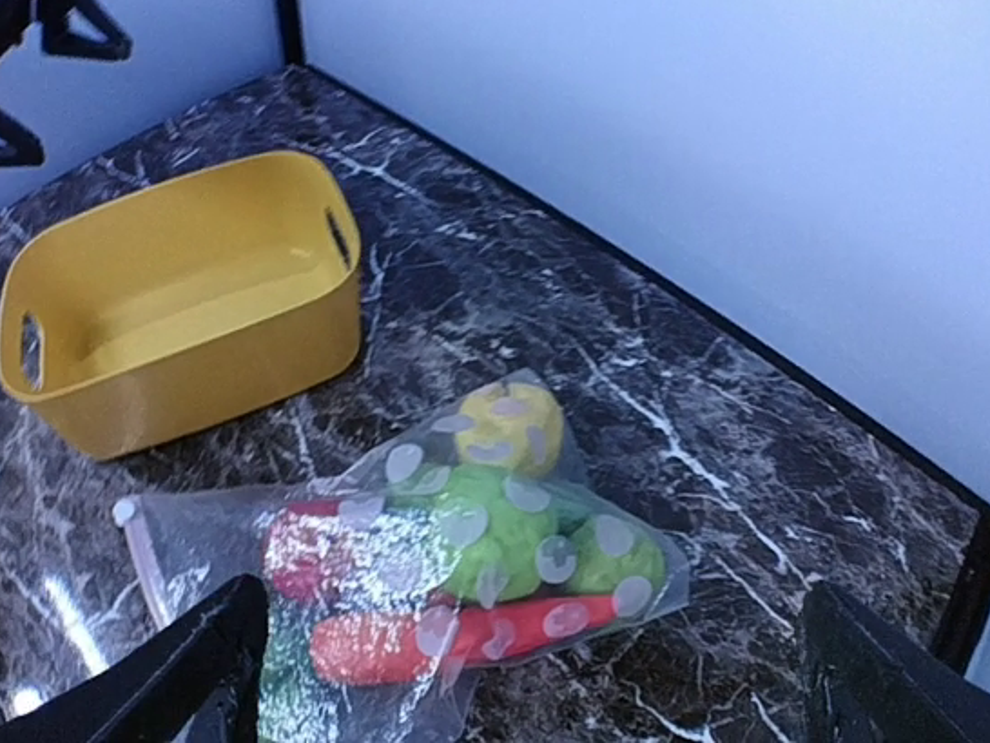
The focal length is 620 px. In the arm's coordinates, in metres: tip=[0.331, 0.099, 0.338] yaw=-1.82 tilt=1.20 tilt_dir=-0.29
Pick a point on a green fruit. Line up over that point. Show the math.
Green fruit: pixel (615, 551)
Where the gripper would land: (488, 739)
Gap right in the picture ~ 0.068 m
Gap up in the picture ~ 0.102 m
Picture right, in the arm's axes = (cos(yaw), sin(yaw)) = (cos(-1.82), sin(-1.82)) = (-0.247, -0.969)
Picture up, in the arm's axes = (-sin(yaw), cos(yaw)) = (0.969, -0.247)
Move = gap right * picture right + gap up * picture up = 0.068 * (-0.247, -0.969) + 0.102 * (0.969, -0.247) = (0.082, -0.091) m
Goal = tip + move = (0.331, 0.099) + (0.082, -0.091) = (0.413, 0.008) m
Length of the move = sqrt(0.082**2 + (-0.091)**2) = 0.122 m
Already lined up (within 0.02 m)? 0.122 >= 0.02, so no
